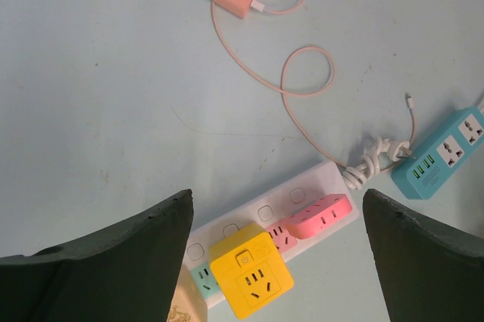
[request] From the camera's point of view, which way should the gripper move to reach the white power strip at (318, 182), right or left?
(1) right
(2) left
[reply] (1)
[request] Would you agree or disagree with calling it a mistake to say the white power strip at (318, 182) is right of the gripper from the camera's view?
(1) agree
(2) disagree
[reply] (2)
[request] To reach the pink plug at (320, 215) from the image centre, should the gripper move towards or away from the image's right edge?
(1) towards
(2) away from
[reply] (1)
